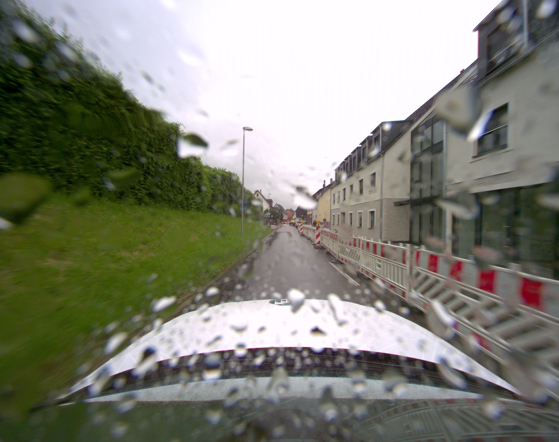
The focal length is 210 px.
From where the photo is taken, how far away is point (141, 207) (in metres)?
8.25

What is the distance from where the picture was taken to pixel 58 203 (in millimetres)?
4855

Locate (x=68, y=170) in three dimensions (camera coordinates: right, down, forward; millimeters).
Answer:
(-6053, -1363, 5886)

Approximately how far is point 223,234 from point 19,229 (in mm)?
8339

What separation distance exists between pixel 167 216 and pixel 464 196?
477 inches

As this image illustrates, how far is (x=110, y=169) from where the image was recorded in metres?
7.05

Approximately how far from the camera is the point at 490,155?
22.2 feet

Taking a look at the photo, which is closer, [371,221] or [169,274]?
[169,274]

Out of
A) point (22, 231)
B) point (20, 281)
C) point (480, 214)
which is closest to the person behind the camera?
point (20, 281)

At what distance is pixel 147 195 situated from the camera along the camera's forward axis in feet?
30.9

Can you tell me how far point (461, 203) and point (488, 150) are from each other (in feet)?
7.14

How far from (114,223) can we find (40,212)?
5.43 feet

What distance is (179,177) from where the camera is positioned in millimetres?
11063

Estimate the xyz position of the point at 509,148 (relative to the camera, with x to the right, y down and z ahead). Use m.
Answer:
(6.68, -2.09, 6.17)

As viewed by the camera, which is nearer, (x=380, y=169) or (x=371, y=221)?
(x=380, y=169)

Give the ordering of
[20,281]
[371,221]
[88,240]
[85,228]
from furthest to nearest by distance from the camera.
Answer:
1. [371,221]
2. [85,228]
3. [88,240]
4. [20,281]

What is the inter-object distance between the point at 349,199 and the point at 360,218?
3.37 meters

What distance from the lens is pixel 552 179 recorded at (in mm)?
5195

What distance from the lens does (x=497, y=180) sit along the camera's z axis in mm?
6561

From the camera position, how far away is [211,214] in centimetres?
1543

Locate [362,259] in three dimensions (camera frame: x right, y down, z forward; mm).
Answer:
(2197, 1097, 5819)

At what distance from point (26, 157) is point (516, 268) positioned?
43.6 ft

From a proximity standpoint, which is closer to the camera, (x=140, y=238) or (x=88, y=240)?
(x=88, y=240)
